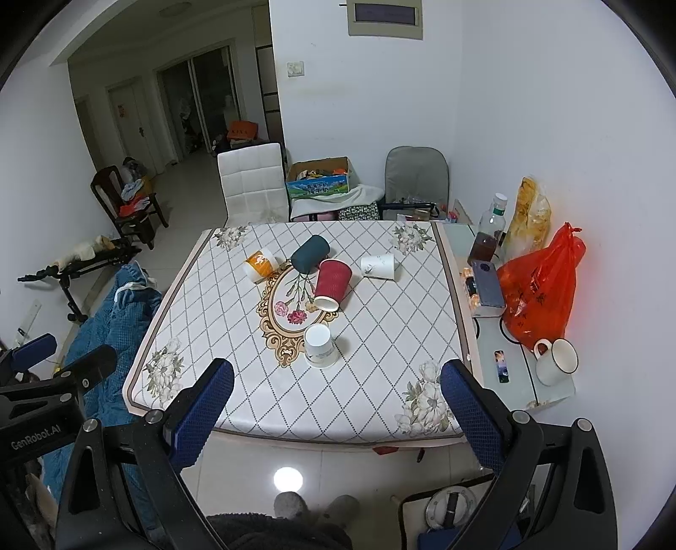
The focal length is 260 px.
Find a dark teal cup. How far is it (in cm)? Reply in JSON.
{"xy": [309, 254], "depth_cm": 74.6}
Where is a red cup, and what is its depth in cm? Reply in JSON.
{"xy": [332, 284], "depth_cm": 67.4}
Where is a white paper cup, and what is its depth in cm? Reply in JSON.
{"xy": [379, 266], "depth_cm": 73.8}
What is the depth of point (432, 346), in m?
0.603
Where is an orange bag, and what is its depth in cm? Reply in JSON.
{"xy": [539, 291], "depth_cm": 49.0}
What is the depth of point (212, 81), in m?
2.937
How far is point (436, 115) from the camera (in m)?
1.052
